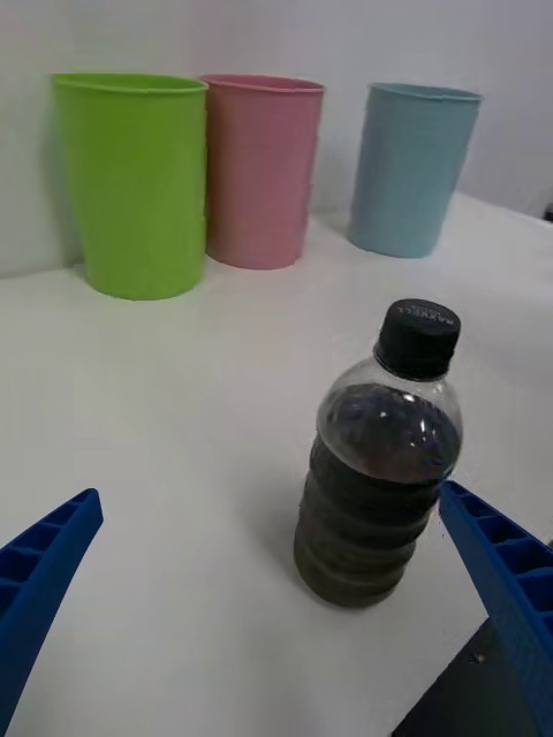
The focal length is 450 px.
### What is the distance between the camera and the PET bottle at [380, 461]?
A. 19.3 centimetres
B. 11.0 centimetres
A. 19.3 centimetres

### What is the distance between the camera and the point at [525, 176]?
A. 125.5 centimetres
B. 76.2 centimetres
A. 125.5 centimetres

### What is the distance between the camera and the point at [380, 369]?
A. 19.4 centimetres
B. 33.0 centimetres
A. 19.4 centimetres

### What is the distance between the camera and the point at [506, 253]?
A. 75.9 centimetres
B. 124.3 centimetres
A. 75.9 centimetres

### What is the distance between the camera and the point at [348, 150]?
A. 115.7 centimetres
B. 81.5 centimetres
B. 81.5 centimetres

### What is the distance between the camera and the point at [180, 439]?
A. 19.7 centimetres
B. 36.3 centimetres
B. 36.3 centimetres

